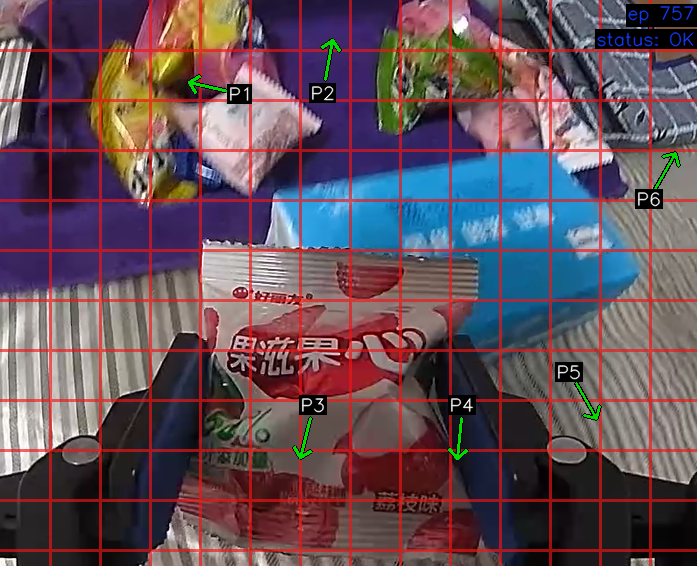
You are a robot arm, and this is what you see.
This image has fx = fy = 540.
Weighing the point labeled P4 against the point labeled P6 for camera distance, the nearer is the point labeled P4.
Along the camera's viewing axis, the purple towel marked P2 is 37 cm out.
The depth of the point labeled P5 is 25 cm.
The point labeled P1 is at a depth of 29 cm.
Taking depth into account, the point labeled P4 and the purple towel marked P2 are 34 cm apart.
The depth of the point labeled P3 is 11 cm.
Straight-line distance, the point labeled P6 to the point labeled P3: 44 cm.
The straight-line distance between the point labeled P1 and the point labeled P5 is 29 cm.
